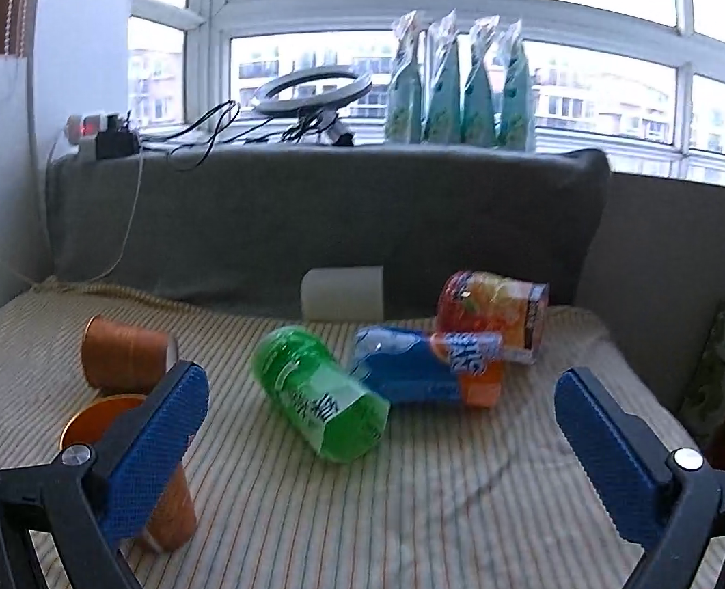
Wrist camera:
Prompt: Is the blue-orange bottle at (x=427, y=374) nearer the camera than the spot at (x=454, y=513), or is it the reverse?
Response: the spot at (x=454, y=513)

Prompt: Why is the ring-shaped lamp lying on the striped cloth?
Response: It isn't on the cloth; the ring-shaped lamp is up on the ledge by the window.

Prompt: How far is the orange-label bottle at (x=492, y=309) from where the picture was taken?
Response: 37.6 centimeters

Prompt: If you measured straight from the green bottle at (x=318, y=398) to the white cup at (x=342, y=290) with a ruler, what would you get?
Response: 22.3 centimeters

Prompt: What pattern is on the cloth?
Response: Thin, colored stripes

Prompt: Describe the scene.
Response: Several colorful bottles and some cups sit on a striped cloth in front of a grey backrest. Behind it, a ring-shaped lamp, cables and four wrapped greenish items sit by the windows, with buildings visible outside. Two dark gripper fingers with blue pads reach in from the sides.

